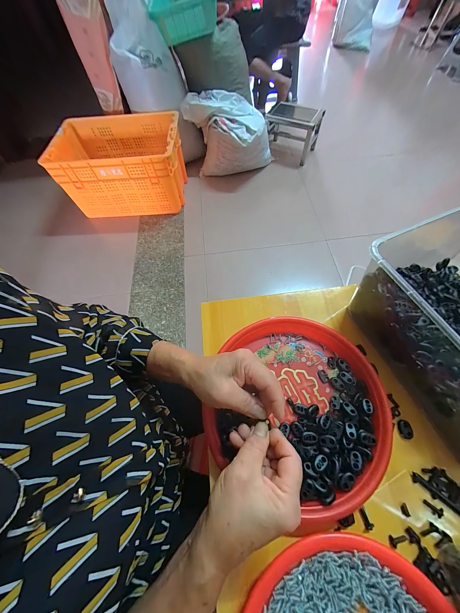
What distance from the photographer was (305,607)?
227mm

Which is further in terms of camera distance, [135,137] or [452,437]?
[135,137]

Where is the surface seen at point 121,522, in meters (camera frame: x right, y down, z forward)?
(-0.085, 0.170, 0.178)

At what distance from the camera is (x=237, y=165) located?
1302 mm

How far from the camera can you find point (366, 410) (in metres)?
0.295

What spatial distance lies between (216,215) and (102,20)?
0.882 metres

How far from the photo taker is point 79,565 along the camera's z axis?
0.501ft

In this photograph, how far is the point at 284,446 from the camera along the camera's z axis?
0.217 m

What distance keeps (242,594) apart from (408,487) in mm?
222

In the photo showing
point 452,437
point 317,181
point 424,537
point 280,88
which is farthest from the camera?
point 280,88

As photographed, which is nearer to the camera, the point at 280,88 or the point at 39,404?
the point at 39,404

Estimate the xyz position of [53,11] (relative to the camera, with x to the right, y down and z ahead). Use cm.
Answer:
(-101.5, -170.3, 124.6)

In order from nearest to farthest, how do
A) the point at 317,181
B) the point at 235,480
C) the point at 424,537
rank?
1. the point at 235,480
2. the point at 424,537
3. the point at 317,181

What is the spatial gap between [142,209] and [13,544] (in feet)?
4.317

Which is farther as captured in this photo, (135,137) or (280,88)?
(280,88)

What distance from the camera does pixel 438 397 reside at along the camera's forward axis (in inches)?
11.77

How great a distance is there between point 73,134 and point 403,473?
172.4 centimetres

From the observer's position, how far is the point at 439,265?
0.382 metres

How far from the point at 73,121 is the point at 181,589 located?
1653 millimetres

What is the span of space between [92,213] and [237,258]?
85.1cm

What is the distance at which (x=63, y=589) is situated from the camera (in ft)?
0.465

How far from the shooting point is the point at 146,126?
1165mm

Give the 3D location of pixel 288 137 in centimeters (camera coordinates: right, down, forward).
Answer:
(39.8, -115.9, 147.7)
